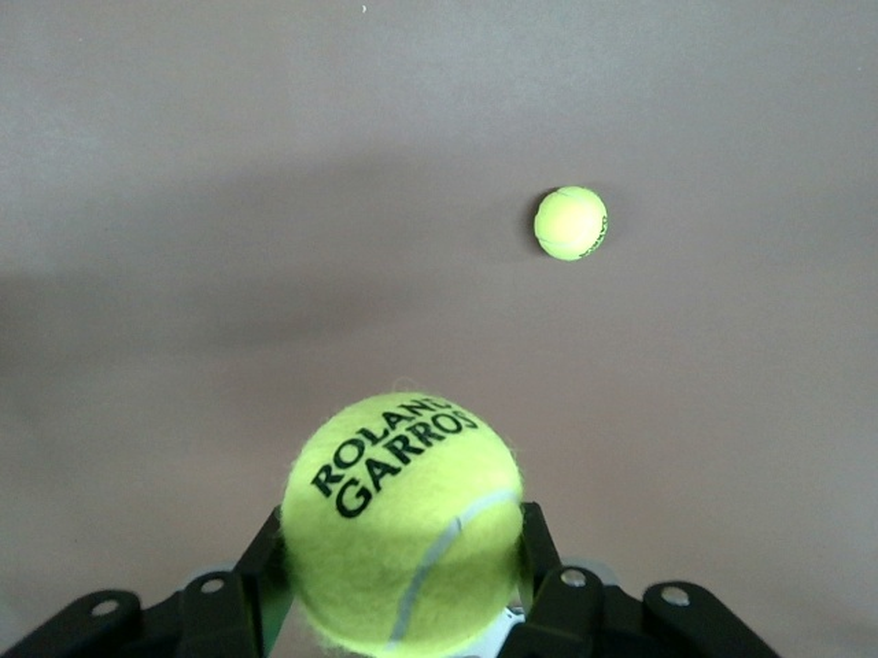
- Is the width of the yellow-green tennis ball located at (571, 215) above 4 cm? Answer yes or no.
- Yes
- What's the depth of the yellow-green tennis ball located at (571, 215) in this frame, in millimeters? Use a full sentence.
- The camera sees the yellow-green tennis ball located at (571, 215) at a depth of 474 mm.
